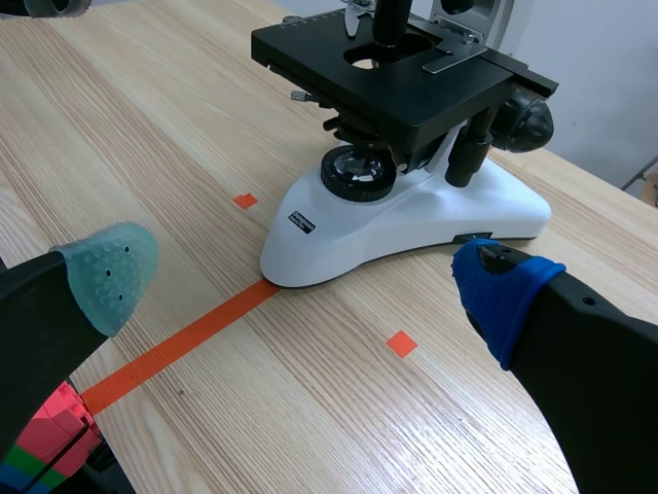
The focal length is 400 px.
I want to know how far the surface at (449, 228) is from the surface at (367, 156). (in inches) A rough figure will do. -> 4 inches
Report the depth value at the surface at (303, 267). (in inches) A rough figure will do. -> 13 inches
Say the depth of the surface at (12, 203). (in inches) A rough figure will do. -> 15 inches
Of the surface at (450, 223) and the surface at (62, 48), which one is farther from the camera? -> the surface at (62, 48)
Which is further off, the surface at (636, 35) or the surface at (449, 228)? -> the surface at (636, 35)
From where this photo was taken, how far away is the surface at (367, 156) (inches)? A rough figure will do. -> 14 inches
